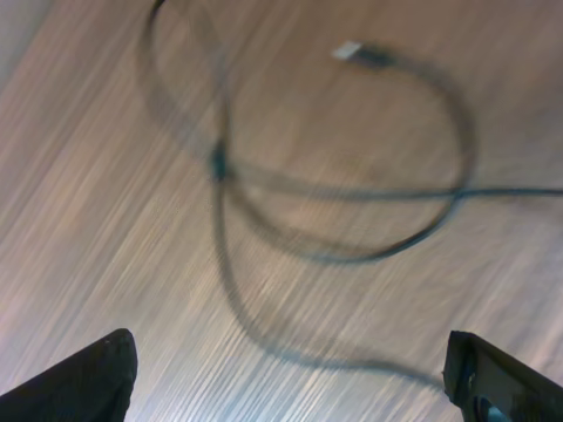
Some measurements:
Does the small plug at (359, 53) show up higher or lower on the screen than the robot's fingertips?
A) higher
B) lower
A) higher
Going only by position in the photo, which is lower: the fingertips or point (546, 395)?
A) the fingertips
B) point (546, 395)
B) point (546, 395)
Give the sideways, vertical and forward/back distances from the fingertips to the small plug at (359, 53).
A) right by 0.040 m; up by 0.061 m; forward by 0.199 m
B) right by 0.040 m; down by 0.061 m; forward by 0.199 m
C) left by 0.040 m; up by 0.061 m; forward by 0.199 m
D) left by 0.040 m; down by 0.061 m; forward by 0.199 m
A) right by 0.040 m; up by 0.061 m; forward by 0.199 m
